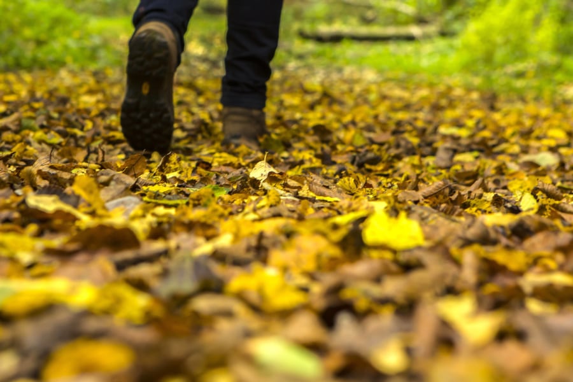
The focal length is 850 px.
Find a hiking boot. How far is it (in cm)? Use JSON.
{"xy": [149, 88], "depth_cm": 181.3}
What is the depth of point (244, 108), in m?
2.098
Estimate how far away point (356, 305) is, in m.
1.155
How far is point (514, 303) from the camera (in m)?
1.168
